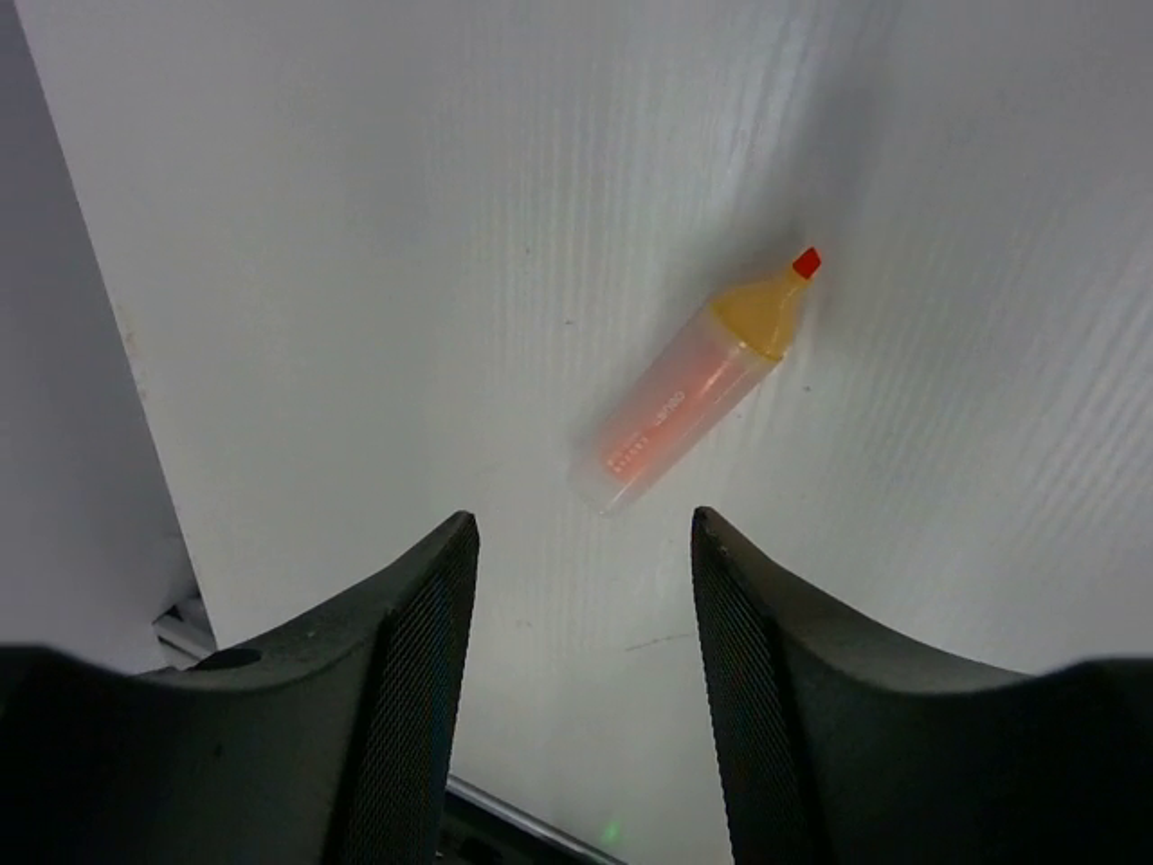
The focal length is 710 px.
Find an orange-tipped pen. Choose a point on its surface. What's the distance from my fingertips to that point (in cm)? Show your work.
Where the fingertips would meet: at (578, 524), depth ≈ 14.9 cm
Orange-tipped pen: at (694, 388), depth ≈ 19.0 cm
Ahead = object depth - fingertip depth = 19.0 - 14.9 = 4.1 cm
Right of the fingertips ≈ 3.1 cm
Down from the fingertips ≈ -3.1 cm
Total distance = √(ahead² + right² + down²) = √(4.1² + 3.1² + (-3.1)²) = 6.0 cm
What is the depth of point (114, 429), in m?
0.374
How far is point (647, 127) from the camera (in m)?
0.173
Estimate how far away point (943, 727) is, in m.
0.045
